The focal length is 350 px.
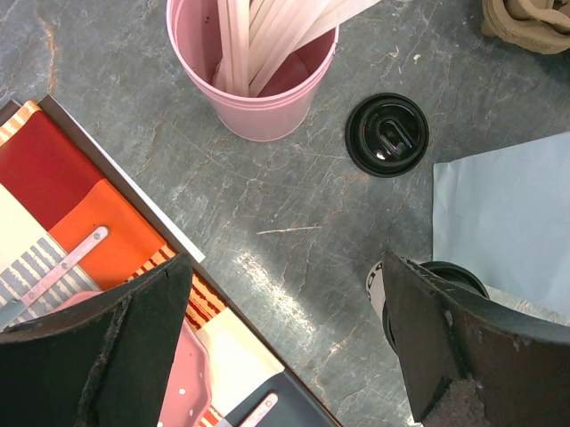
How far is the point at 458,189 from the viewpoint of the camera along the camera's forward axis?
33.4cm

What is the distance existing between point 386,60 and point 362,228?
0.183 meters

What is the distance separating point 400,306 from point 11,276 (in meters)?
0.413

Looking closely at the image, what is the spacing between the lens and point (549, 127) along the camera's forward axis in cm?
38.6

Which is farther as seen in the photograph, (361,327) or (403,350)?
(361,327)

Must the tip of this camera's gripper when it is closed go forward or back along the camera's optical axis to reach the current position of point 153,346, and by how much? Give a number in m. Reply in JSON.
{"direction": "back", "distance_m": 0.043}

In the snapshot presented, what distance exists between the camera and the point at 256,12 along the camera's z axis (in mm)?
248

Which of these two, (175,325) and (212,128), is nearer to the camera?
(175,325)

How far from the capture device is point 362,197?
38.0cm

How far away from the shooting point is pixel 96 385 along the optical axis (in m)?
0.076

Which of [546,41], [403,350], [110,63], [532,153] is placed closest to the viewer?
[403,350]

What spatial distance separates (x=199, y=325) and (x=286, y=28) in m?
0.299

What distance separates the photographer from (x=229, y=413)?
38.4 centimetres

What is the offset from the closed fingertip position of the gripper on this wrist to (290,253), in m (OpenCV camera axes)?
(0.002, 0.023, 0.231)

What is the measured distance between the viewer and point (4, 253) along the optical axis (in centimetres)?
36.3

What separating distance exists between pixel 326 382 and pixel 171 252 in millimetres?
224

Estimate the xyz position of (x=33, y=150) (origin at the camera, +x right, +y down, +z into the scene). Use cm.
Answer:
(-26.3, -6.5, 35.4)

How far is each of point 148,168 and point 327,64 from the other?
23.1cm

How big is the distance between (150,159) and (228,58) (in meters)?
0.147

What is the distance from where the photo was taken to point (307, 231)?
38.0cm

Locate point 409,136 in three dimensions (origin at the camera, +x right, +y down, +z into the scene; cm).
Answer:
(12.3, -8.1, 35.9)

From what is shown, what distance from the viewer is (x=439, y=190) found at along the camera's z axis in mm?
378

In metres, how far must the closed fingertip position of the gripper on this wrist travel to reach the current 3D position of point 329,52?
0.141

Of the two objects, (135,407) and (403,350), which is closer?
(135,407)

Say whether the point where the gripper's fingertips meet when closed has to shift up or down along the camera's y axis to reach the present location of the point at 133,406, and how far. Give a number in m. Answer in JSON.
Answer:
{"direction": "down", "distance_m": 0.033}

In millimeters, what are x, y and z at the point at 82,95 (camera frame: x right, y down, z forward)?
(-216, -124, 360)

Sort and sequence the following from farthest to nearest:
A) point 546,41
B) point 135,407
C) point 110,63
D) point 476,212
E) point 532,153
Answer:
point 110,63, point 546,41, point 476,212, point 532,153, point 135,407
